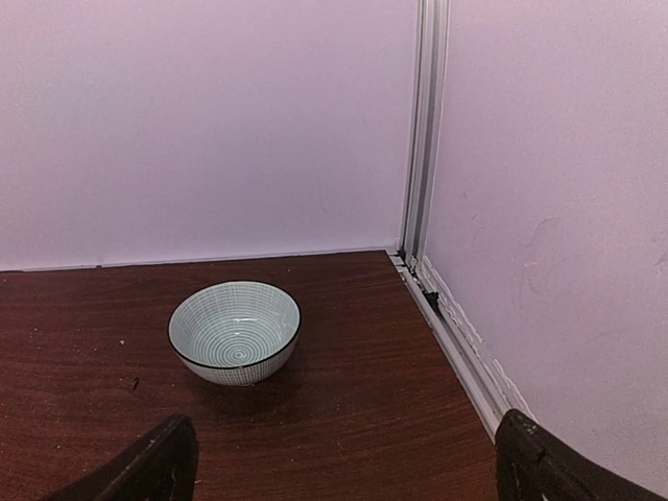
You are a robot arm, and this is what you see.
(1) Where is the bowl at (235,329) left-right relative to the gripper fingers, and how far (metres)?
Solution: left: 0.098
(2) How far away does the bowl sit from the point where this was shot (metres)?
Solution: 0.311
